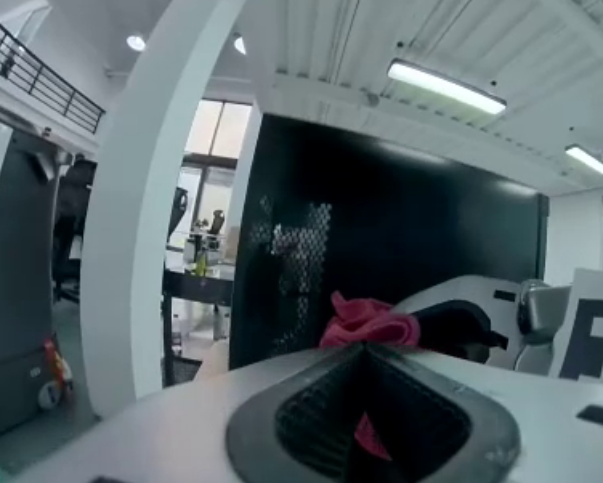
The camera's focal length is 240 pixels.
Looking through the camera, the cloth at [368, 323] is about 15.1 centimetres away.
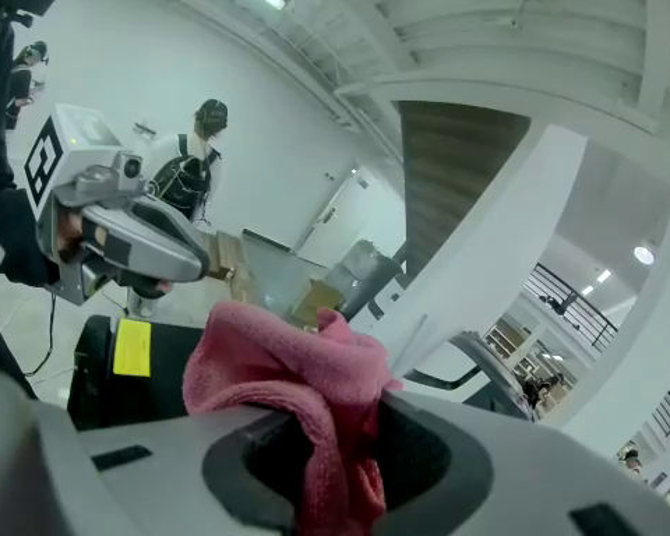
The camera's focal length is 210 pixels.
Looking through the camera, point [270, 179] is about 309.1 centimetres away.
